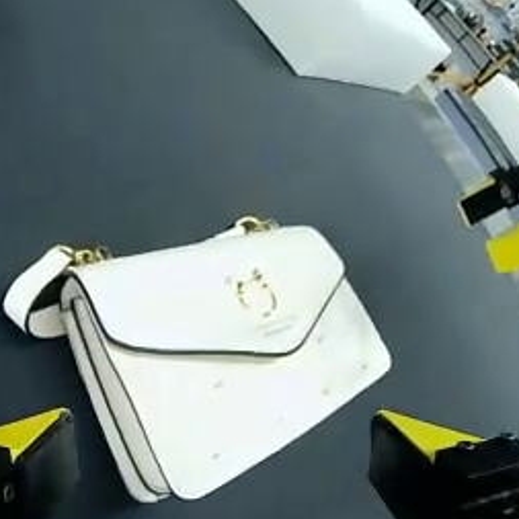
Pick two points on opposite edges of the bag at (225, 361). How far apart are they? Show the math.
Actual size ≈ 13.6 cm
Edges: (151, 252), (284, 447)
Apparent size = sqrt((284 - 151)^2 + (447 - 252)^2) = 236 px
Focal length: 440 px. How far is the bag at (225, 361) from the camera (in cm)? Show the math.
Depth = focal length * actual size / apparent size = 440 * 13.6 / 236 = 25.4 cm
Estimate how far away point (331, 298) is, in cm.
30.7
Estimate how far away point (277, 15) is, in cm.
56.5
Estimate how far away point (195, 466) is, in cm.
19.6
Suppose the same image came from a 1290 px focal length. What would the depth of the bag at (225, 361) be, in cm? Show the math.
Depth = focal length * actual size / apparent size = 1290 * 13.6 / 236 = 74.3 cm
